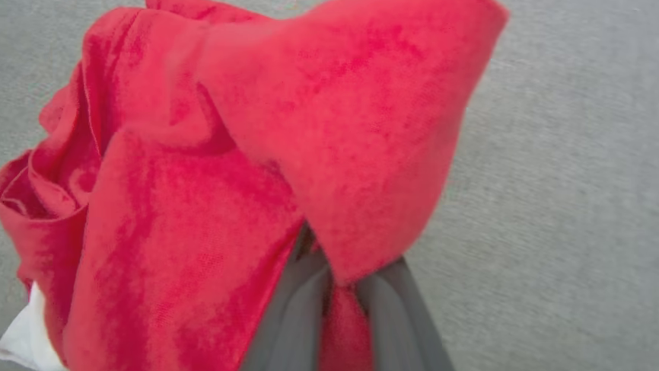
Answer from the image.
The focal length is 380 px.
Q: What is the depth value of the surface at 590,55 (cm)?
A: 21.9
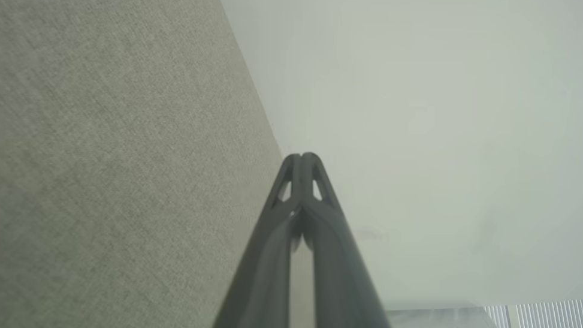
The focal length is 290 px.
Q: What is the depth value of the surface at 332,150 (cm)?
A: 71.6
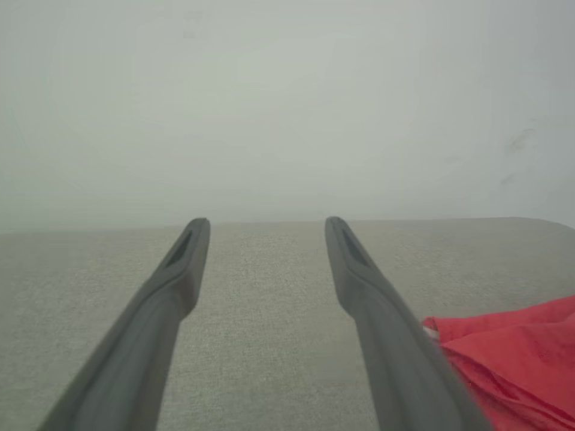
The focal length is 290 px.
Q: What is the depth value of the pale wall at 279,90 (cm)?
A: 51.1
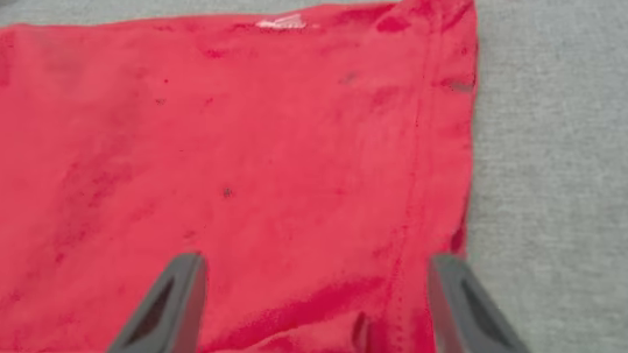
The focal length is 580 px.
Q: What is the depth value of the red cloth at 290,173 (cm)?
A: 18.5
